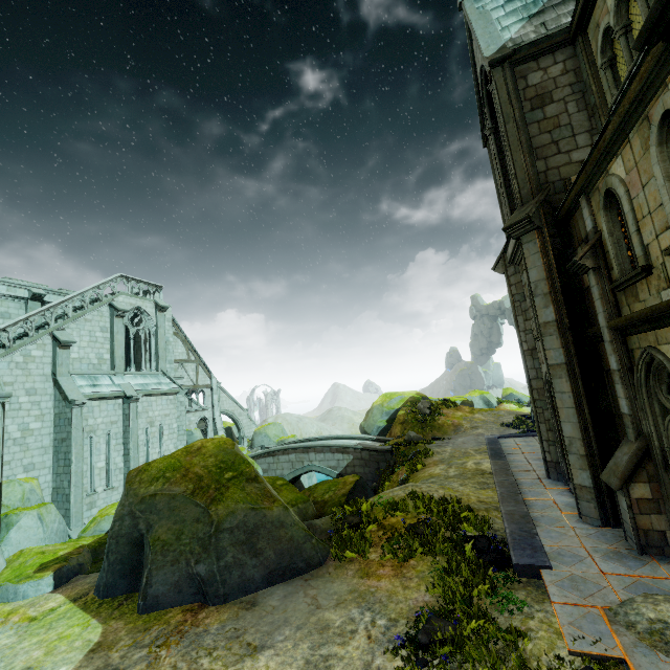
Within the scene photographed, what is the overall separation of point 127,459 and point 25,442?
4751 millimetres

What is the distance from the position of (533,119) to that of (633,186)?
5.90 m

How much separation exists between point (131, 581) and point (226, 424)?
108 feet

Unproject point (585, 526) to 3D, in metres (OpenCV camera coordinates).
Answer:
(6.49, 4.95, 8.67)

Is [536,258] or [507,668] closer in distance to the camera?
[507,668]

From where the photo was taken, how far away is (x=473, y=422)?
25.7m

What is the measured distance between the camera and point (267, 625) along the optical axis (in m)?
6.89

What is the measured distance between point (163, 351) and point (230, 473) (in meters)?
16.8

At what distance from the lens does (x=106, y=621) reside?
7668 mm

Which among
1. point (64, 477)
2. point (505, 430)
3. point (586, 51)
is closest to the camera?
point (586, 51)

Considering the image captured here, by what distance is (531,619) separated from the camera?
223 inches

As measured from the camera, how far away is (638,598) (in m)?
5.77

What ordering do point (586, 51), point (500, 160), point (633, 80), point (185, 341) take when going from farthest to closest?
point (185, 341) → point (500, 160) → point (586, 51) → point (633, 80)

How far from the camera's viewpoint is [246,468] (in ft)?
34.9

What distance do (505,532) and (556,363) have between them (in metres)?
4.84

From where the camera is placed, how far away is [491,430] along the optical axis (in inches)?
917

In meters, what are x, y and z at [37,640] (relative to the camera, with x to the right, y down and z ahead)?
(-6.48, 6.64, 7.29)

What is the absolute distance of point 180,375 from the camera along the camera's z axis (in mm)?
29688

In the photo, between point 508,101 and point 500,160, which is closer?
point 508,101

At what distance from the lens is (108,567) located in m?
8.85

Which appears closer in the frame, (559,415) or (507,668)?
(507,668)

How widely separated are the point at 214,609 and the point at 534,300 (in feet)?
38.1

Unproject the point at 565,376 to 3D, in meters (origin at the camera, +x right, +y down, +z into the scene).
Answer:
(6.31, 1.13, 9.16)
